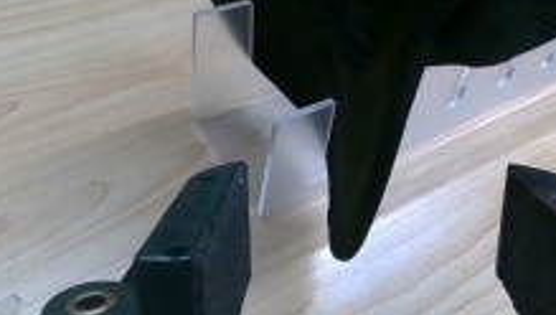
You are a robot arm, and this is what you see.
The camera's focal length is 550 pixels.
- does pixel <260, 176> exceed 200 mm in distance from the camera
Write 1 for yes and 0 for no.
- 1
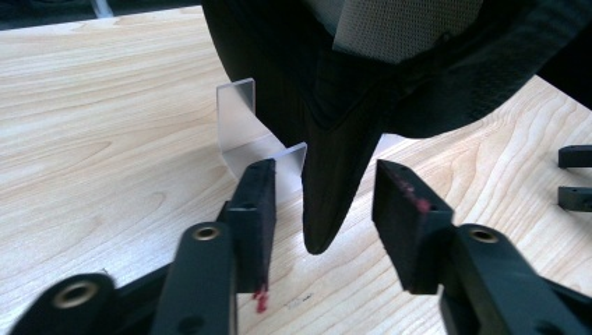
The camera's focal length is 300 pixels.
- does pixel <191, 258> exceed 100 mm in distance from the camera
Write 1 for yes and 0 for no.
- 0
